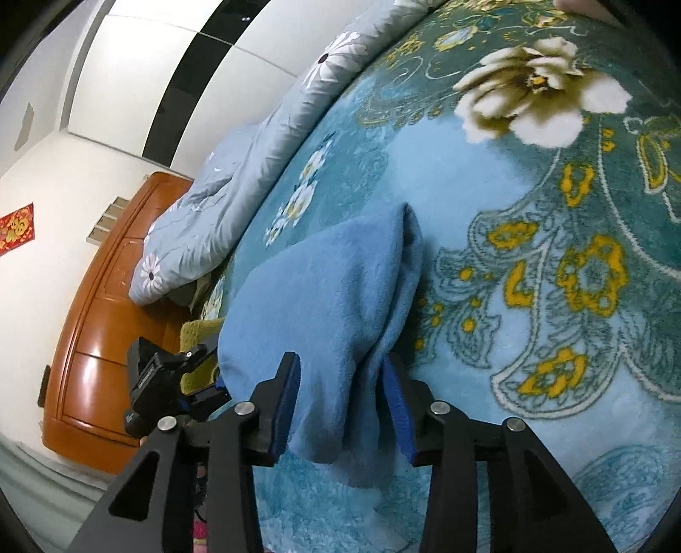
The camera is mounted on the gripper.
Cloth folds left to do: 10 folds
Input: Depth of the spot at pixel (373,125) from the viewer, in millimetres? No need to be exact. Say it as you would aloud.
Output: Two hundred eighty-five millimetres.
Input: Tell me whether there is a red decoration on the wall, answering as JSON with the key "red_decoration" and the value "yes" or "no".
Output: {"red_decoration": "yes"}
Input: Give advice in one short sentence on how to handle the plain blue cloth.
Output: Pinch a raised fold of the cloth gently and lift it slowly so it doesn't drag the bedding.
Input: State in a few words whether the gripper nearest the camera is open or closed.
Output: Open, jaws apart
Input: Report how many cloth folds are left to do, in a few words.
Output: 10 folds
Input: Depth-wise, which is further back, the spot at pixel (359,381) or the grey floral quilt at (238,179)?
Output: The grey floral quilt at (238,179).
